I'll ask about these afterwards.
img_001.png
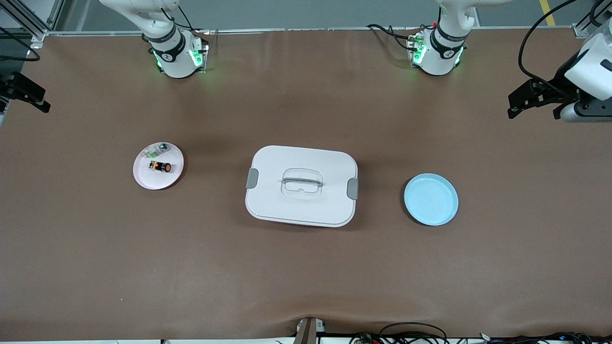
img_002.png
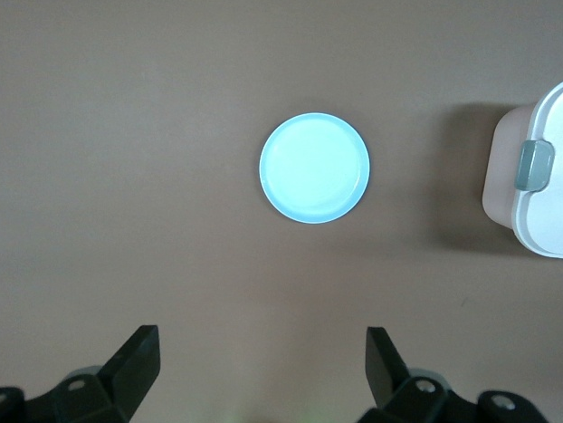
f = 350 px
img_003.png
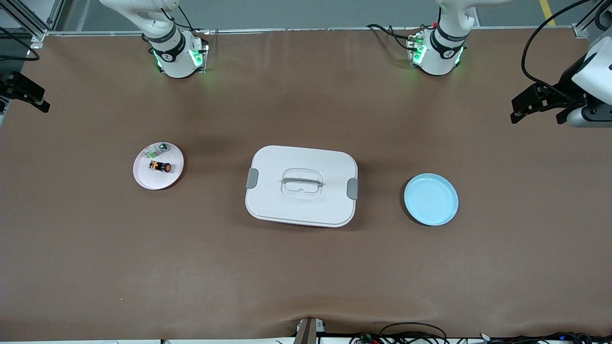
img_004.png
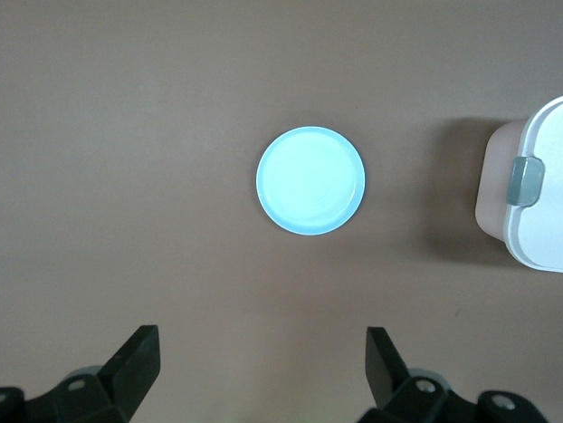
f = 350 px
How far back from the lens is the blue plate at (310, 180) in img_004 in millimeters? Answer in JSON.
{"answer_mm": 610}
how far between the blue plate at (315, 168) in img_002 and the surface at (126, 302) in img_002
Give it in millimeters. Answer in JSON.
{"answer_mm": 435}
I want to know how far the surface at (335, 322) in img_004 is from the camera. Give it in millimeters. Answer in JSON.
{"answer_mm": 657}
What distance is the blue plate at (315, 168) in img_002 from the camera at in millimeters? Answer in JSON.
{"answer_mm": 602}
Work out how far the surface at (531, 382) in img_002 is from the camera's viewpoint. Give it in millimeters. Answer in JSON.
{"answer_mm": 662}
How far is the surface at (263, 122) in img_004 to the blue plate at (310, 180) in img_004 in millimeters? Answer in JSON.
{"answer_mm": 128}
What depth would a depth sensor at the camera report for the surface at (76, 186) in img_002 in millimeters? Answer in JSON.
{"answer_mm": 630}
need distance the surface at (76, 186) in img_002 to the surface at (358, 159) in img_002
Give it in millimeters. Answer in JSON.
{"answer_mm": 503}
